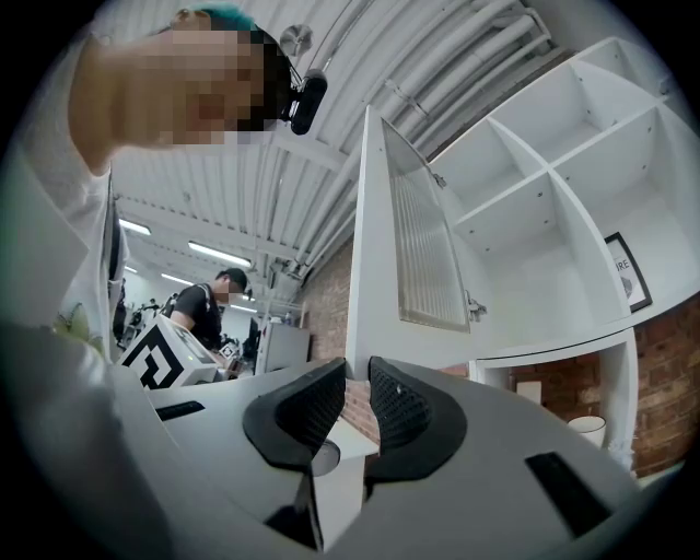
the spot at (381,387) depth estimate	0.09 metres
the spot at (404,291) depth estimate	0.15 metres
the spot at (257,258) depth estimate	3.16 metres
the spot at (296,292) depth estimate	3.73 metres
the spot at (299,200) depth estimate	1.90 metres
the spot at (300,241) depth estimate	2.66 metres
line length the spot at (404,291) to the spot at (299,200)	2.13 metres
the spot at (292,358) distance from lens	1.82 metres
